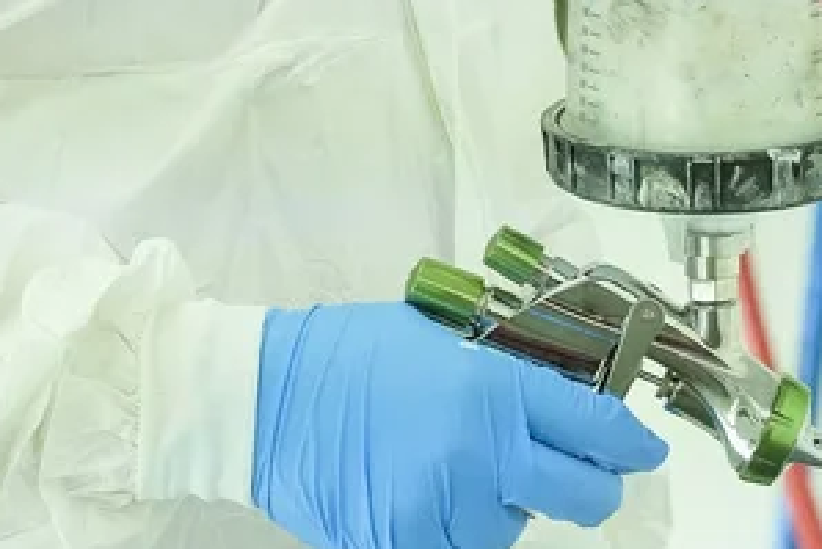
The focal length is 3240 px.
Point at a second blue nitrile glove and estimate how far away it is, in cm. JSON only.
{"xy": [426, 442], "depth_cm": 113.7}
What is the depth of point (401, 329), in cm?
114.6
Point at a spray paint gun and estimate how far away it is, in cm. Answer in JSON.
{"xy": [638, 139], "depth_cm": 108.6}
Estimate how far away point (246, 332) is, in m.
1.139
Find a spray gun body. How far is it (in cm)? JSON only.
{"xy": [638, 340], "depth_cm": 111.2}
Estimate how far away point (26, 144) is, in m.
1.217
